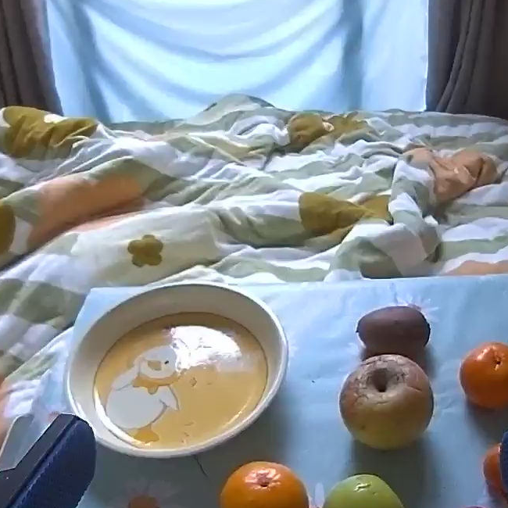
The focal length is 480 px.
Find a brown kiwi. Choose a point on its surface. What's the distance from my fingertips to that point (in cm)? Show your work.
Where the fingertips would meet: pixel (299, 409), depth ≈ 13.1 cm
Brown kiwi: pixel (394, 328), depth ≈ 42.6 cm
Forward = object depth − fingertip depth = 42.6 − 13.1 = 29.5 cm
Right of the fingertips ≈ 8.4 cm
Down from the fingertips ≈ 0.6 cm
Straight-line distance = √(forward² + right² + down²) = √(29.5² + 8.4² + 0.6²) = 30.7 cm
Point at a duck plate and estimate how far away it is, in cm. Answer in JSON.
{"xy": [85, 368], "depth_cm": 41.3}
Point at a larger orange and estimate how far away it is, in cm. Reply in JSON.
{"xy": [265, 502], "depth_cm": 28.7}
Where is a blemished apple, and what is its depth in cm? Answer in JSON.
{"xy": [385, 400], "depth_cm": 33.2}
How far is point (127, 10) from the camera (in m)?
1.355
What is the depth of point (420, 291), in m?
0.511
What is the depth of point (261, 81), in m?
1.562
